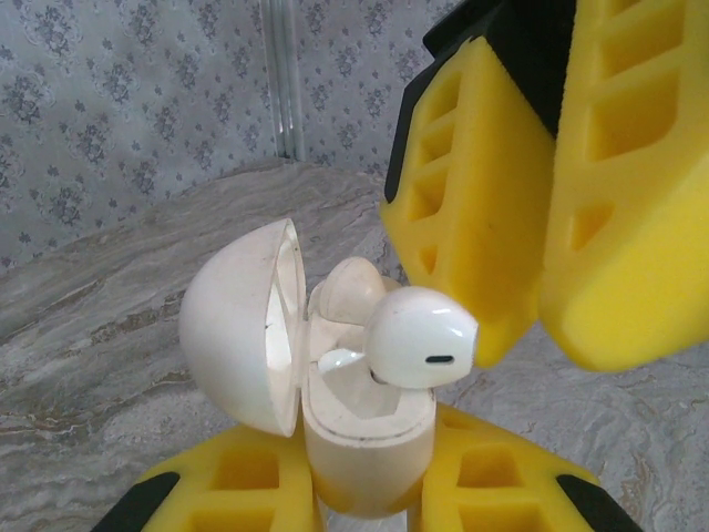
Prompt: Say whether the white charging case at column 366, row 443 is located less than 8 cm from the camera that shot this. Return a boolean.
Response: True

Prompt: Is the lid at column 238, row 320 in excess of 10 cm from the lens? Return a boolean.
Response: False

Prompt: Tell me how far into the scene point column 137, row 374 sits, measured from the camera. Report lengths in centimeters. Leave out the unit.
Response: 34.8

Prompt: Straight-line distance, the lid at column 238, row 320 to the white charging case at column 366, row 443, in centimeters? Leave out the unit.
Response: 2.3

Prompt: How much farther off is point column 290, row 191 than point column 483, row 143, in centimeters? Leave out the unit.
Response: 58.6

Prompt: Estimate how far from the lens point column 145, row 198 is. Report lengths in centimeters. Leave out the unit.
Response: 64.3

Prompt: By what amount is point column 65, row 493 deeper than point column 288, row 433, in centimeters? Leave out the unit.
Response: 20.3

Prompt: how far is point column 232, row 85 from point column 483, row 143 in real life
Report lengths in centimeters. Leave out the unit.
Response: 75.3

